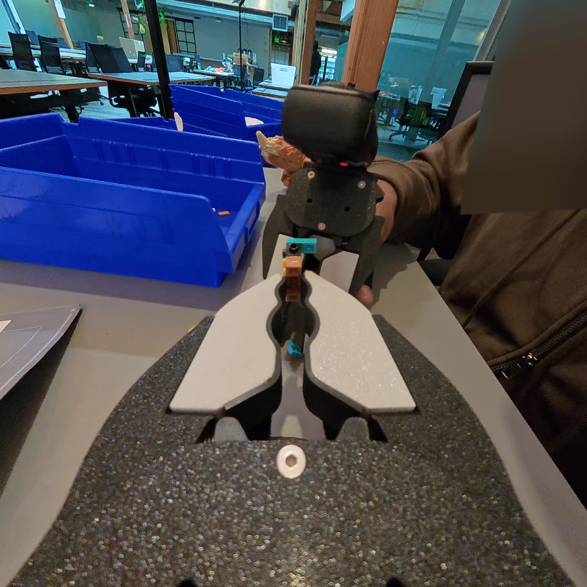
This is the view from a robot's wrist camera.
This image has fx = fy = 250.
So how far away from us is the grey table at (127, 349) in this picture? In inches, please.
7.8 in

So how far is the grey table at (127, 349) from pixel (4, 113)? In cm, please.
250.7 cm

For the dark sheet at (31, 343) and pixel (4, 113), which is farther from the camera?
Pixel (4, 113)

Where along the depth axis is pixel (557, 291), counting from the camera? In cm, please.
21.2 cm

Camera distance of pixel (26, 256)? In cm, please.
25.2 cm

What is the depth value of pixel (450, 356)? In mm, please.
231 mm

